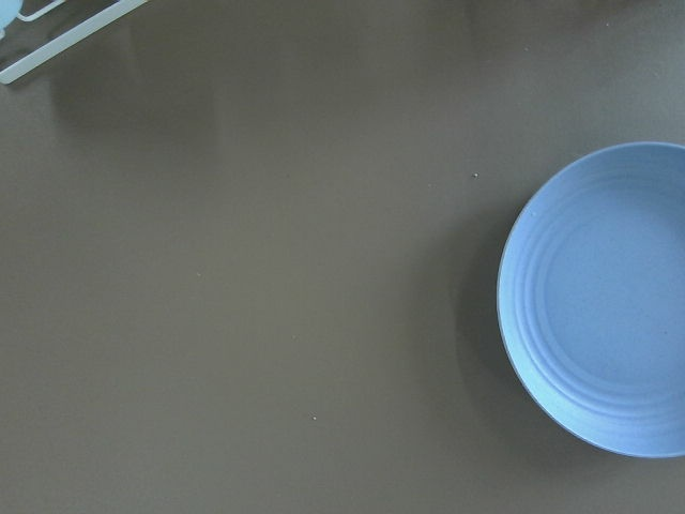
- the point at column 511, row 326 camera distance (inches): 14
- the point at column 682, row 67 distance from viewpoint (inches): 15
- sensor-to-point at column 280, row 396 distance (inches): 15
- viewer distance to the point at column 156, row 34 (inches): 15
